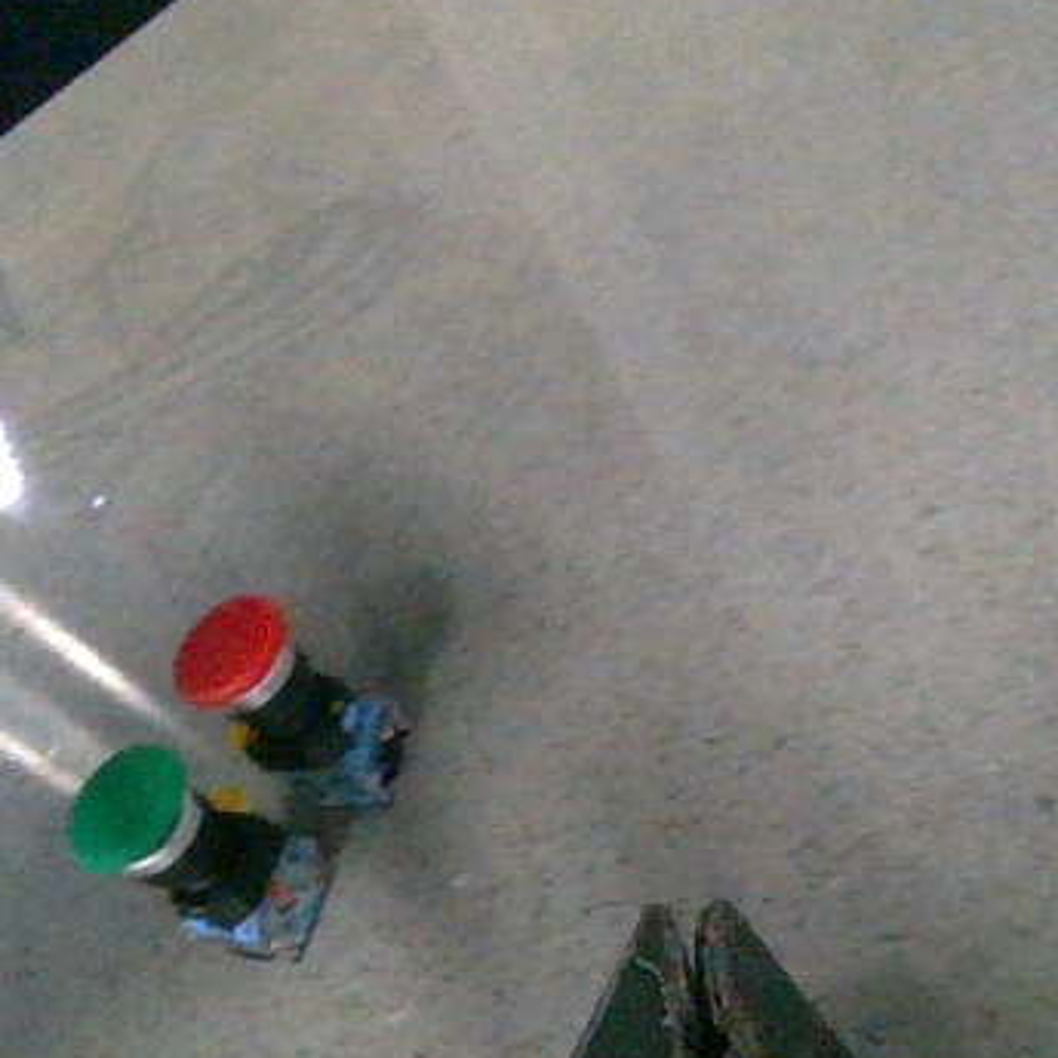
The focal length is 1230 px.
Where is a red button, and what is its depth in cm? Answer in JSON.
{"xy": [232, 650], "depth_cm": 36.0}
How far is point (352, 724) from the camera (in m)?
0.39
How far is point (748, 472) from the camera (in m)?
0.41
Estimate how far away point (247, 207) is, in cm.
67.0
